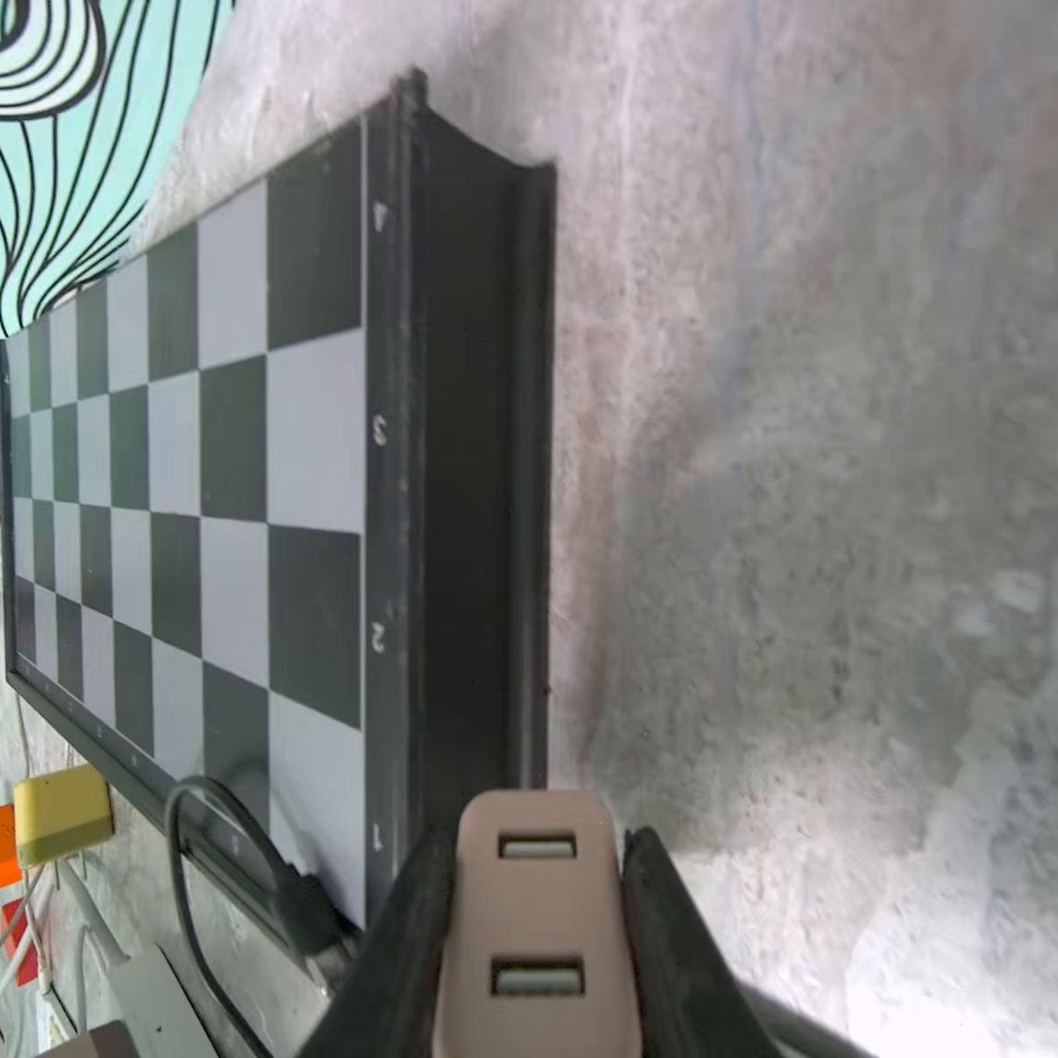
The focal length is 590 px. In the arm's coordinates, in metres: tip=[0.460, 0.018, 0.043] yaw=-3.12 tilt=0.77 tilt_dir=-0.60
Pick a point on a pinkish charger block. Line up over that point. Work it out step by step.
Pinkish charger block: pixel (537, 926)
Spot straight below the gripper: (532, 861)
Gap right in the image ≈ 0.011 m
Gap up in the image ≈ 0.002 m
Image right, in the arm's axes = (cos(yaw), sin(yaw)) = (cos(-3.12), sin(-3.12)) = (-1.000, -0.022)
Image up, in the arm's axes = (-sin(yaw), cos(yaw)) = (0.022, -1.000)
Move = gap right × image right + gap up × image up = 0.011 × (-1.000, -0.022) + 0.002 × (0.022, -1.000) = (-0.011, -0.002) m
Goal = tip + move = (0.460, 0.018) + (-0.011, -0.002) = (0.449, 0.016) m
Length of the move = √((-0.011)² + (-0.002)²) = 0.011 m
Lined up before moving (within 0.02 m)? 0.011 < 0.02, so yes
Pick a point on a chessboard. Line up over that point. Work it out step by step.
Chessboard: pixel (215, 439)
Spot straight below the gripper: (532, 861)
Gap right in the image ≈ -0.115 m
Gap up in the image ≈ 0.068 m
Image right, in the arm's axes = (cos(yaw), sin(yaw)) = (cos(-3.12), sin(-3.12)) = (-1.000, -0.022)
Image up, in the arm's axes = (-sin(yaw), cos(yaw)) = (0.022, -1.000)
Move = gap right × image right + gap up × image up = -0.115 × (-1.000, -0.022) + 0.068 × (0.022, -1.000) = (0.116, -0.065) m
Goal = tip + move = (0.460, 0.018) + (0.116, -0.065) = (0.576, -0.047) m
Length of the move = √(0.116² + (-0.065)²) = 0.133 m
Lined up before moving (within 0.02 m)? 0.133 ≥ 0.02, so no
